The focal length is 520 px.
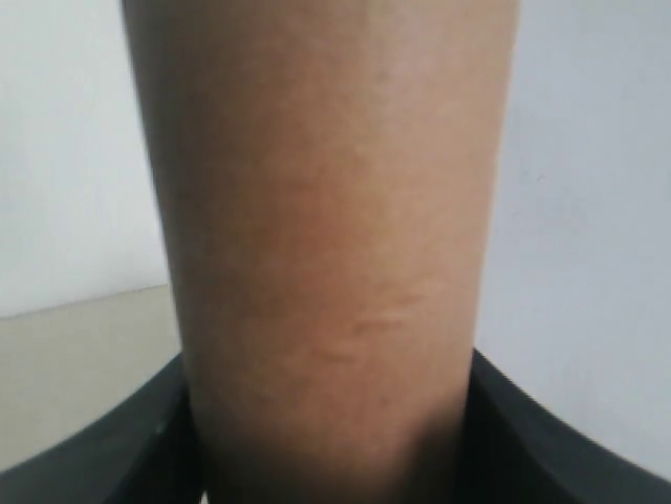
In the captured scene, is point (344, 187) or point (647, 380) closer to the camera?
point (344, 187)

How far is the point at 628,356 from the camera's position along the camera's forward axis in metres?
0.512

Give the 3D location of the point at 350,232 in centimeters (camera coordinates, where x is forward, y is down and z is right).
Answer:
(6.3, 0.0, 0.2)

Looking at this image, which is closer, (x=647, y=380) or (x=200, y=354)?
(x=200, y=354)

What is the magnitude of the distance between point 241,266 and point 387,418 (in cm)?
3.1

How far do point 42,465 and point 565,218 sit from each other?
0.554 metres

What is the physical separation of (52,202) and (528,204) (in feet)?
2.288

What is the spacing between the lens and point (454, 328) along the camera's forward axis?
78 mm

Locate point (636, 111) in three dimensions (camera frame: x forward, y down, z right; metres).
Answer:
(0.480, -0.108, 0.279)

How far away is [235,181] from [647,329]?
54.3cm

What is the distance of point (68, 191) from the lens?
0.817 meters

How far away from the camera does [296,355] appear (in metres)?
0.069

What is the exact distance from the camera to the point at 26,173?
30.39 inches

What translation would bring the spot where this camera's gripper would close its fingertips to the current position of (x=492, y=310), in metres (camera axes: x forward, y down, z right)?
(0.503, 0.065, 0.191)

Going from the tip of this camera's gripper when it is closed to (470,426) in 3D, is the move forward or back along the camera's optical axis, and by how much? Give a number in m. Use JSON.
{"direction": "back", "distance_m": 0.028}

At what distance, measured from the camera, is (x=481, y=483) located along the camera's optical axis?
0.283 feet

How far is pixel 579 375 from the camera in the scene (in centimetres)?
55.3

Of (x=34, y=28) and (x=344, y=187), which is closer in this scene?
(x=344, y=187)

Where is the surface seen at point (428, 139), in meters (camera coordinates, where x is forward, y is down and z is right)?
(0.062, -0.011, 0.011)

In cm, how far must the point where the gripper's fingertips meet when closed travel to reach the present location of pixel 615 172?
47.5

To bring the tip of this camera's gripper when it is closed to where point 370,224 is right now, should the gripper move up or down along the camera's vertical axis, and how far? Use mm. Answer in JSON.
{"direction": "up", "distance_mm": 33}

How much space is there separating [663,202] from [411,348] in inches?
19.48

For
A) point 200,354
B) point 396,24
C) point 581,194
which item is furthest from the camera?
point 581,194

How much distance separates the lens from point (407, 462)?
8.1 centimetres

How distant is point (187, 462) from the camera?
89mm

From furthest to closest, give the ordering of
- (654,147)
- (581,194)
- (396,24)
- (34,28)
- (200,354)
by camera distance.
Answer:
(34,28) > (581,194) > (654,147) > (200,354) > (396,24)

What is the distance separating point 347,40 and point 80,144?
82.5 centimetres
